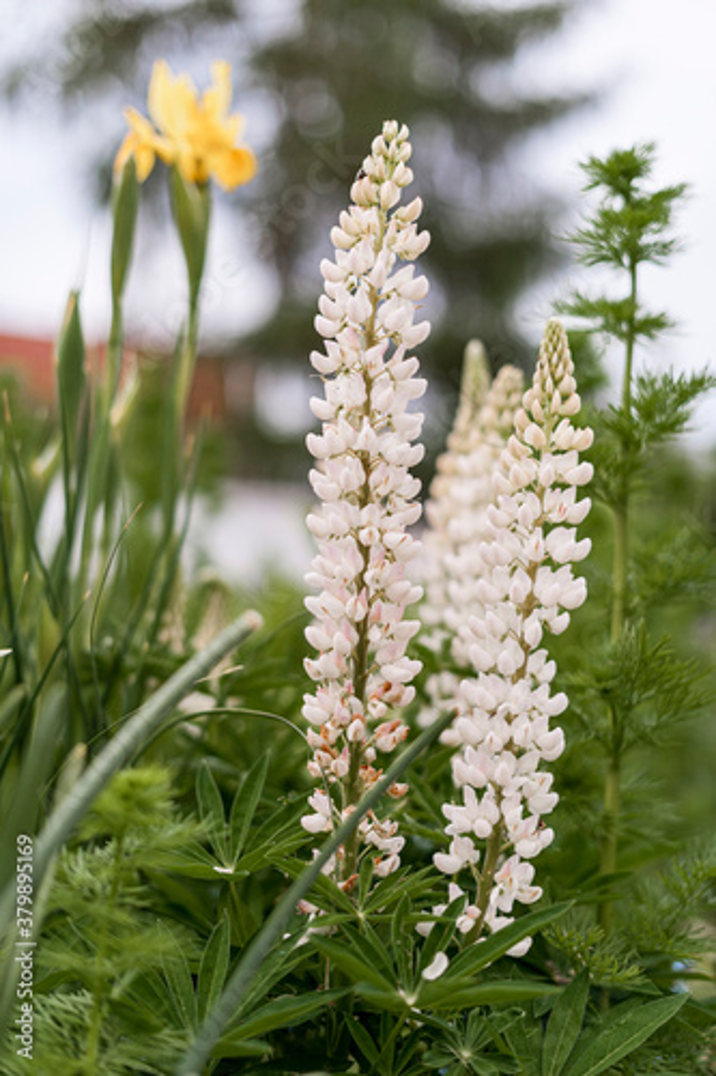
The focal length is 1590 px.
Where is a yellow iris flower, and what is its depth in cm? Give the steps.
Position in the image: (190, 130)
Edge pixels: (127, 108), (254, 162)
Size in pixels = √((254 − 127)² + (162 − 108)²) = 138 px
True size ≈ 8.4 cm
Depth = focal length × true size / size in pixels = 1590 × 8.4 / 138 = 96.8 cm
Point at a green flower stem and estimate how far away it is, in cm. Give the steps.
Position in the image: (613, 635)
Edge pixels: (607, 932), (633, 261)
Size in pixels = √((633 − 607)² + (932 − 261)²) = 672 px
True size ≈ 33.2 cm
Depth = focal length × true size / size in pixels = 1590 × 33.2 / 672 = 78.6 cm
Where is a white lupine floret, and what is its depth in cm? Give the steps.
Position in the image: (366, 498)
Edge pixels: (347, 885), (385, 123)
Size in pixels = √((385 − 347)² + (885 − 123)²) = 763 px
True size ≈ 32.5 cm
Depth = focal length × true size / size in pixels = 1590 × 32.5 / 763 = 67.7 cm
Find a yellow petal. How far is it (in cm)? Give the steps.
Position in the image: (170, 100)
Edge pixels: (164, 61), (177, 136)
Size in pixels = √((177 − 164)² + (136 − 61)²) = 76 px
True size ≈ 4.7 cm
Depth = focal length × true size / size in pixels = 1590 × 4.7 / 76 = 98.3 cm
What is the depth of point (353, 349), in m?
0.677
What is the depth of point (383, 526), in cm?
67.4
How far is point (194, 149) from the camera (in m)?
0.980
